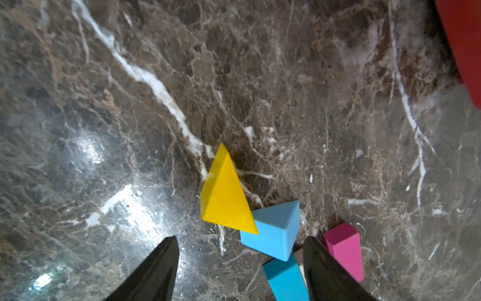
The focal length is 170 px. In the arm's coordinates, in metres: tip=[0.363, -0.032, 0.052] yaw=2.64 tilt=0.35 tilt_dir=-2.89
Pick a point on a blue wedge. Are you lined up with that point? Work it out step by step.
Blue wedge: pixel (276, 229)
Where the gripper would land: (233, 230)
Offset right in the image ≈ 0.033 m
Offset up in the image ≈ -0.010 m
Image right, in the arm's axes = (cos(yaw), sin(yaw)) = (cos(2.64), sin(2.64)) = (-0.877, 0.481)
Image up, in the arm's axes = (-sin(yaw), cos(yaw)) = (-0.481, -0.877)
Move = offset right × image right + offset up × image up = 0.033 × (-0.877, 0.481) + (-0.010) × (-0.481, -0.877) = (-0.024, 0.025) m
Goal = tip + move = (0.363, -0.032) + (-0.024, 0.025) = (0.339, -0.007) m
Distance to move = √((-0.024)² + 0.025²) = 0.035 m
Lined up (within 0.02 m)? 0.035 ≥ 0.02, so no
